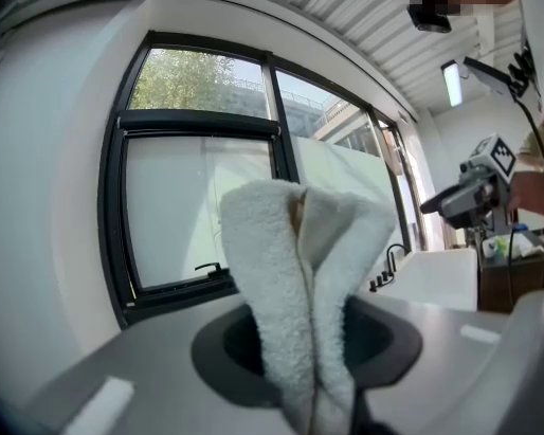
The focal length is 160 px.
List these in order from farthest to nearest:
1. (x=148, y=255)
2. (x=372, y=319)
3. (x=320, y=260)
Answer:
(x=148, y=255) → (x=320, y=260) → (x=372, y=319)

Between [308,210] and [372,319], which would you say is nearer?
[372,319]

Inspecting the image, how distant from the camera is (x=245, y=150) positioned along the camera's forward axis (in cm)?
73.6

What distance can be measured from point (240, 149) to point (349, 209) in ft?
2.434

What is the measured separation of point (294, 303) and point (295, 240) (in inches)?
1.26

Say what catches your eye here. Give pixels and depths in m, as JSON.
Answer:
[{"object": "white terry cloth", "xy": [307, 300], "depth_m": 0.077}]

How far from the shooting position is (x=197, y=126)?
0.630m

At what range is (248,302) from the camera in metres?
0.078

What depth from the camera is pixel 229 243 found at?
0.267 feet

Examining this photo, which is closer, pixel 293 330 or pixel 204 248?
pixel 293 330

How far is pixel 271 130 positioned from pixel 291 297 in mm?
847

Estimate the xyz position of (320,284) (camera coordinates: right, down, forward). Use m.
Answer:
(0.025, 0.036, 0.080)

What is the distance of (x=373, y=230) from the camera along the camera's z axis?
0.082m

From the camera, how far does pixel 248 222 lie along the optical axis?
0.080m

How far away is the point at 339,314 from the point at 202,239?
0.621 meters

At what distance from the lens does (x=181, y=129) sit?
0.613 m

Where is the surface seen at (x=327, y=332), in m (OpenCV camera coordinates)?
(0.029, 0.064, 0.074)

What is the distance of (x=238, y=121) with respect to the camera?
0.696 meters
